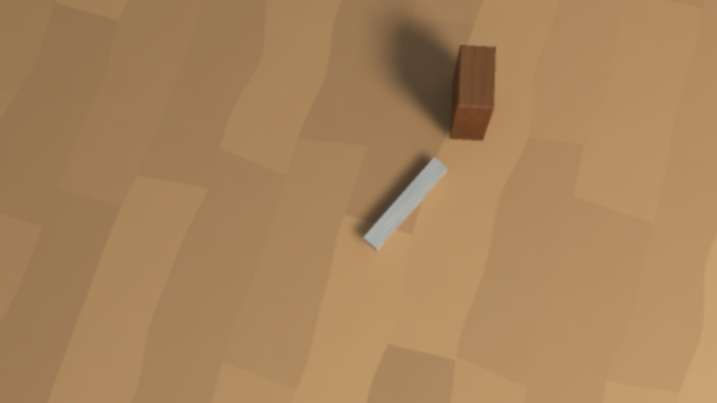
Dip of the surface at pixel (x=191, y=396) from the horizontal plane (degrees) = 0
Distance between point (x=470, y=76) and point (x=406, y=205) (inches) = 3.3
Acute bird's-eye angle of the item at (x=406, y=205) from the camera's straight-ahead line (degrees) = 43
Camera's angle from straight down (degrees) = 15
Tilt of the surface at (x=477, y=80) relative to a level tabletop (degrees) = 0
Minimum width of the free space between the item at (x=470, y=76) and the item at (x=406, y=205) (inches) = 0.7
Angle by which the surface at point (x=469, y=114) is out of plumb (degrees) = 0
